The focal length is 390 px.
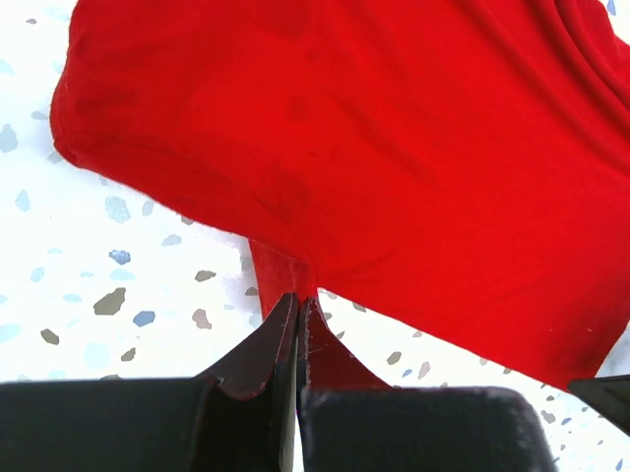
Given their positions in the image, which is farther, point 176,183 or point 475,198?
point 475,198

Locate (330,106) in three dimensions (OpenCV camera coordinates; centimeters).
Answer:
(0.6, -9.7, 28.0)

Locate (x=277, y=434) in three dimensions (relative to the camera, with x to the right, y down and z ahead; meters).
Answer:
(-0.007, 0.032, 0.062)

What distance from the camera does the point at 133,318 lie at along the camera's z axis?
27.8cm

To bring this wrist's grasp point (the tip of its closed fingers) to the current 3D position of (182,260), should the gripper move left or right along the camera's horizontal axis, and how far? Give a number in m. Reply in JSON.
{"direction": "left", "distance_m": 0.093}

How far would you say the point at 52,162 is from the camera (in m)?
0.239

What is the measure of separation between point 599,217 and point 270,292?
0.345m

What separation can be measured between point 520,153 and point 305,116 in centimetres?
19.9

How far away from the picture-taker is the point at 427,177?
1.046ft

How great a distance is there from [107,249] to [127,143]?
74 millimetres

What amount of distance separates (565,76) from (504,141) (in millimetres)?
79

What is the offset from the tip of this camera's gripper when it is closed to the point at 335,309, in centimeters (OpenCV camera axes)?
(2.0, 3.5, 17.9)

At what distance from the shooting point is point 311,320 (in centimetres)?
11.3

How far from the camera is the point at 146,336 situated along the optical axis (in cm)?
28.5

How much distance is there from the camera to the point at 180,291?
0.932 feet

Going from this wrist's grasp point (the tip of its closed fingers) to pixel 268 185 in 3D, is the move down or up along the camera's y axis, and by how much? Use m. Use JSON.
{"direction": "up", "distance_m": 0.064}

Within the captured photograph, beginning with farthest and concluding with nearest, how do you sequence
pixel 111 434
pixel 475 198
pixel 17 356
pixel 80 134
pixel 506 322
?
pixel 506 322 > pixel 475 198 > pixel 17 356 > pixel 80 134 > pixel 111 434

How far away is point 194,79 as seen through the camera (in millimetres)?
249

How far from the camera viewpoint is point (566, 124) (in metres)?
0.345

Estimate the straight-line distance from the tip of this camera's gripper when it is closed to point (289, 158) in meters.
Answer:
0.158

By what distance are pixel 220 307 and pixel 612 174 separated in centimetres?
39.4

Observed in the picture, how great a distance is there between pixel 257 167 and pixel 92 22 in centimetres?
12.9

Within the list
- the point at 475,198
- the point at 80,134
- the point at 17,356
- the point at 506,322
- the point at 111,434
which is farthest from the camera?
the point at 506,322

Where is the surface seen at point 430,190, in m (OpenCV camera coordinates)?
(0.092, -0.041, 0.323)

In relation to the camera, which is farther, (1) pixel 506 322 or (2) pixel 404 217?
(1) pixel 506 322

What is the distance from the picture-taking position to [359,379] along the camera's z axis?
74mm

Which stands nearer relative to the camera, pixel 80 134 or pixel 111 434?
pixel 111 434
